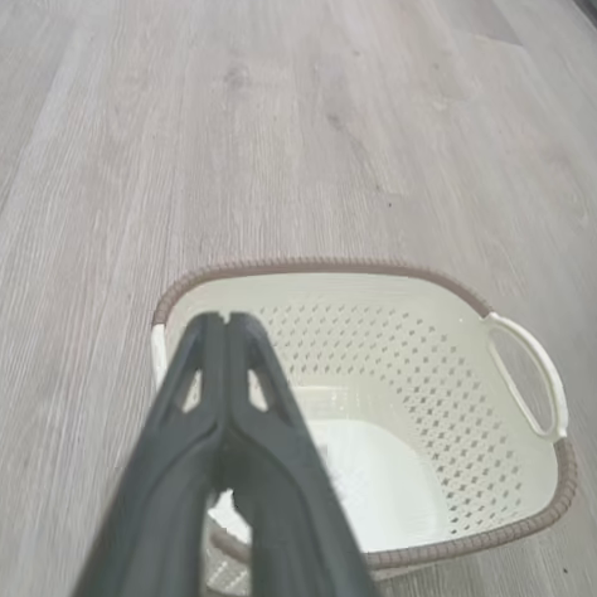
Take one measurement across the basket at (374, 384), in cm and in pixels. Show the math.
True span ~ 27.2 cm
Edges: (243, 267), (538, 530)
Span in the image = sqrt((538 - 243)**2 + (530 - 267)**2) = 395 px
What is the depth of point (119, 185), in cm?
77.6
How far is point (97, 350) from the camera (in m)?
0.61
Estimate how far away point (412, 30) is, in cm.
131.6
